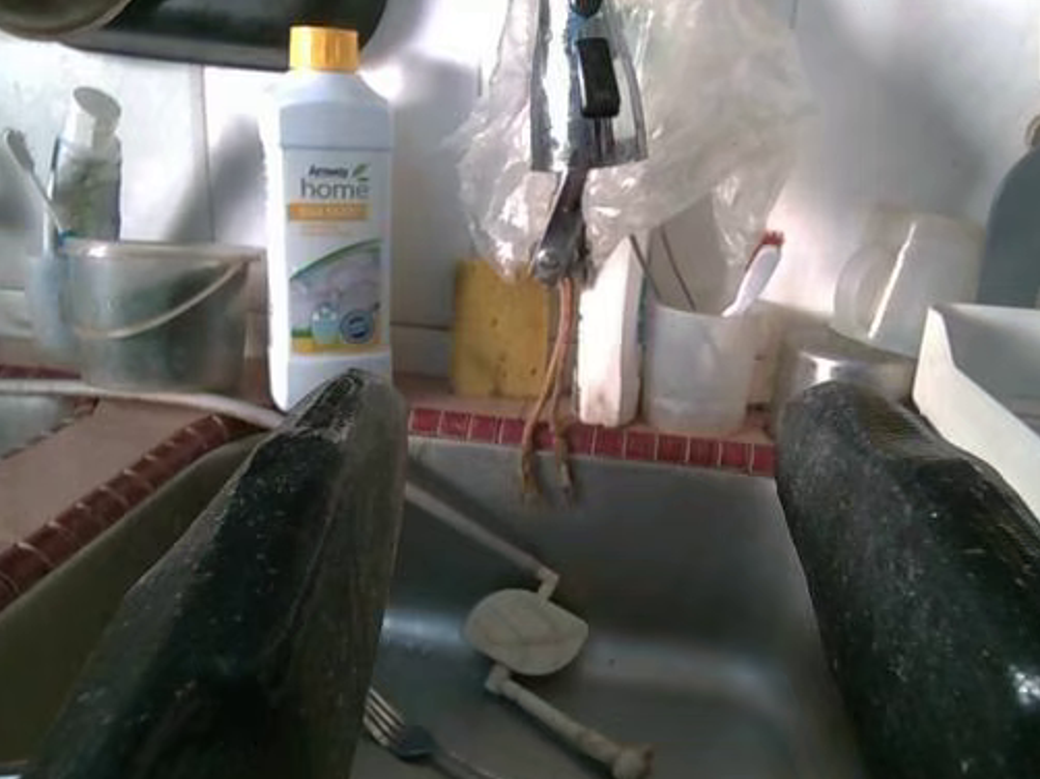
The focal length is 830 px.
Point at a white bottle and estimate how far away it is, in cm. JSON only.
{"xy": [326, 127], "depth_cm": 48.1}
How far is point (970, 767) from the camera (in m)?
0.061
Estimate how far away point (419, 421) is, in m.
0.542
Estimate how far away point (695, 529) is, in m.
0.525
